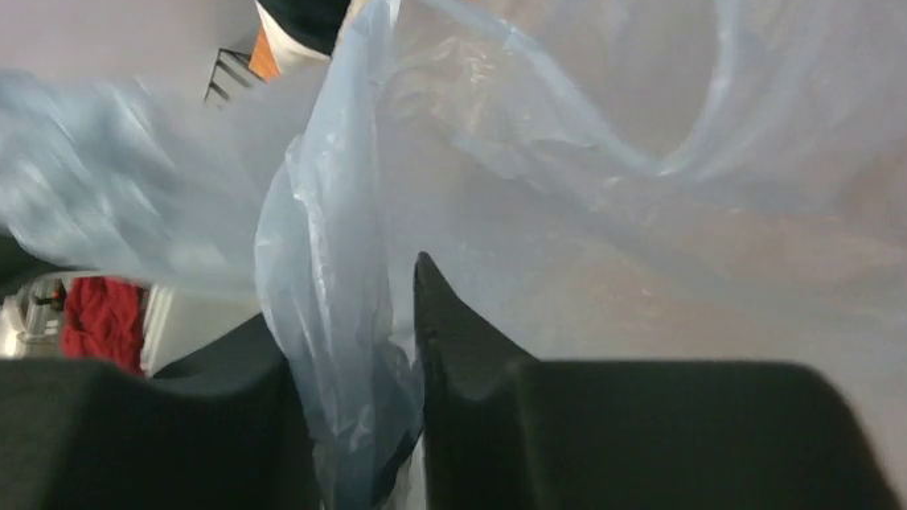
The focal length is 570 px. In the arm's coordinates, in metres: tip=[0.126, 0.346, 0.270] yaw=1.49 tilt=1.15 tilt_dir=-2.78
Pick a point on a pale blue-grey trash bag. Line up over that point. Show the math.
Pale blue-grey trash bag: at (653, 134)
Spot straight below the gripper: (684, 255)
Gap right in the image ≈ -0.013 m
Gap up in the image ≈ 0.069 m
Image right, in the arm's axes = (cos(yaw), sin(yaw)) = (cos(1.49), sin(1.49)) = (0.081, 0.997)
Image up, in the arm's axes = (-sin(yaw), cos(yaw)) = (-0.997, 0.081)
Move = gap right × image right + gap up × image up = -0.013 × (0.081, 0.997) + 0.069 × (-0.997, 0.081) = (-0.070, -0.007) m
Target = tip + move = (0.126, 0.346) + (-0.070, -0.007) = (0.056, 0.339) m
Distance to move = √((-0.070)² + (-0.007)²) = 0.070 m
Already lined up (within 0.02 m)? 0.070 ≥ 0.02, so no
